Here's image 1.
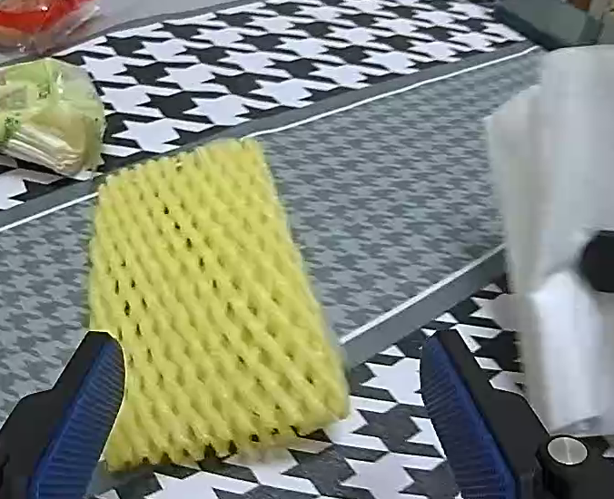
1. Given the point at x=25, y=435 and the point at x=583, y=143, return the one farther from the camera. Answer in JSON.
{"estimate": "point at x=583, y=143"}
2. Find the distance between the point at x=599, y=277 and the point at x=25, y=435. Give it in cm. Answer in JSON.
{"estimate_cm": 15.6}
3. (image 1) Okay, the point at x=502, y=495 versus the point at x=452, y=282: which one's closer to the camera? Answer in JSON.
{"estimate": "point at x=502, y=495"}
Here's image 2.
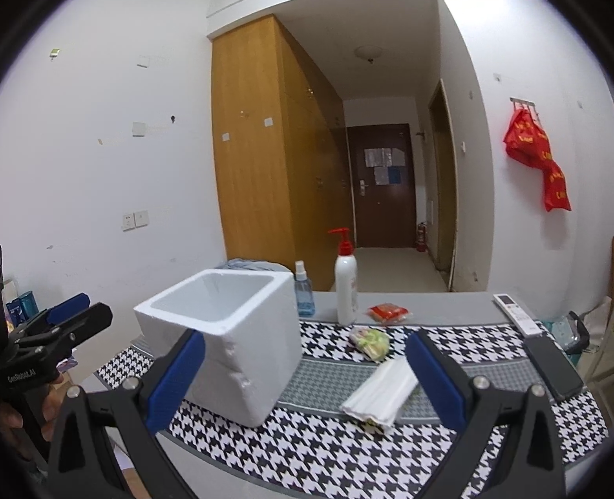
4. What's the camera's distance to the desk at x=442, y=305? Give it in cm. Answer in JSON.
{"estimate_cm": 50.6}
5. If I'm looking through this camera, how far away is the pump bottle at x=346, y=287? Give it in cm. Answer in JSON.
{"estimate_cm": 46.6}
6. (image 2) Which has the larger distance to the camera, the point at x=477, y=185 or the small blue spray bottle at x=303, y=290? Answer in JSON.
{"estimate": "point at x=477, y=185"}
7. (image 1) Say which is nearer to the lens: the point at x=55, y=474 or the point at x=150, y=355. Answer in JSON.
{"estimate": "point at x=55, y=474"}
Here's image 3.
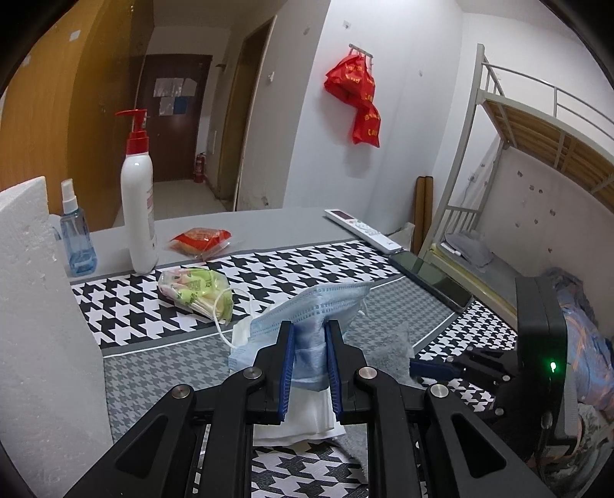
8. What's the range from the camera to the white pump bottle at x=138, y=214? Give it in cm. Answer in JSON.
{"estimate_cm": 21.1}
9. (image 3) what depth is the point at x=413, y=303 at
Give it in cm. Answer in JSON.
{"estimate_cm": 31.9}
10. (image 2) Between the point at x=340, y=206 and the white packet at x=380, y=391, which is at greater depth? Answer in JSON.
{"estimate": "point at x=340, y=206"}
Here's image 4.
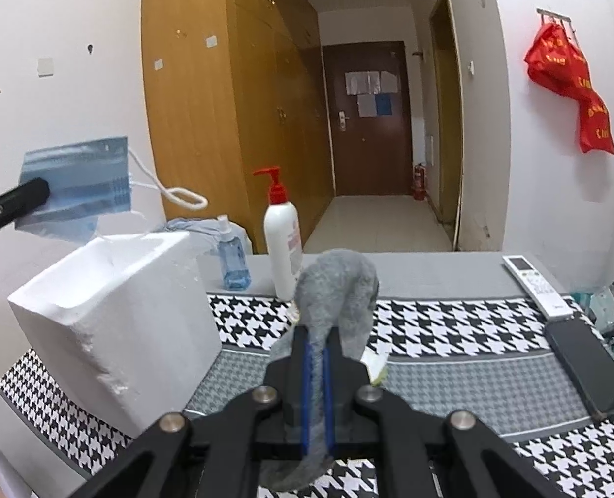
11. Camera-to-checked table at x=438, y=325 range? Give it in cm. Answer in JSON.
{"estimate_cm": 36.3}
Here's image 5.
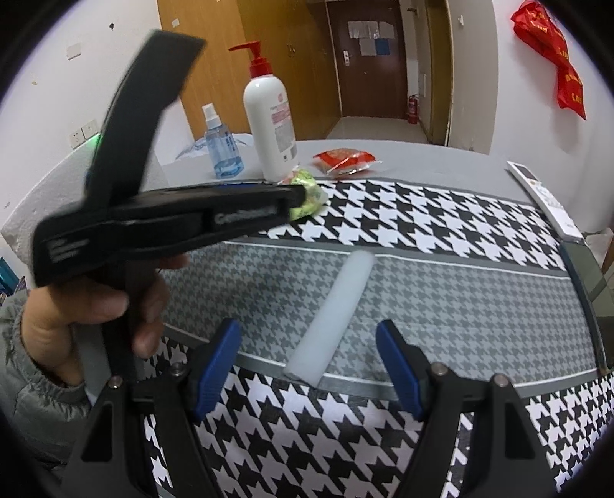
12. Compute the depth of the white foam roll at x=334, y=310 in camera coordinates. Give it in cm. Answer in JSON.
{"estimate_cm": 15.4}
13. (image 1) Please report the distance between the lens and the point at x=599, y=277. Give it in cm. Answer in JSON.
{"estimate_cm": 15.5}
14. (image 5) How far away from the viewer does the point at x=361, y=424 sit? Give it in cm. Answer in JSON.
{"estimate_cm": 10.9}
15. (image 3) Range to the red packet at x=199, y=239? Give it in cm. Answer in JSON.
{"estimate_cm": 30.4}
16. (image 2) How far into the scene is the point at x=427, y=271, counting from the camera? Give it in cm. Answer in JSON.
{"estimate_cm": 271.4}
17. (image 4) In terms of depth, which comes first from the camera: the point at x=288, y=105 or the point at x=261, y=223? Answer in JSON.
{"estimate": "point at x=261, y=223"}
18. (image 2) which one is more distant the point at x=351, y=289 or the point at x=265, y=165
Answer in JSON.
{"estimate": "point at x=265, y=165"}
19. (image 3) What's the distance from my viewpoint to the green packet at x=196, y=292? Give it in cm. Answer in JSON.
{"estimate_cm": 21.4}
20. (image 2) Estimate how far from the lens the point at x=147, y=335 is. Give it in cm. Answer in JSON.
{"estimate_cm": 26.7}
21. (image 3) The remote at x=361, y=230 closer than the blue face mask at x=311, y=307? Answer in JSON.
{"estimate": false}
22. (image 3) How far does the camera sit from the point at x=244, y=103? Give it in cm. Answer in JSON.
{"estimate_cm": 207.5}
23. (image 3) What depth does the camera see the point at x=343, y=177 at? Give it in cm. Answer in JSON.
{"estimate_cm": 151.1}
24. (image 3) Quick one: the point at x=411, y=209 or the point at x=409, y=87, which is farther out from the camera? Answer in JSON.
{"estimate": "point at x=411, y=209"}
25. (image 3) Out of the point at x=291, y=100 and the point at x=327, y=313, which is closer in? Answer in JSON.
{"estimate": "point at x=327, y=313"}
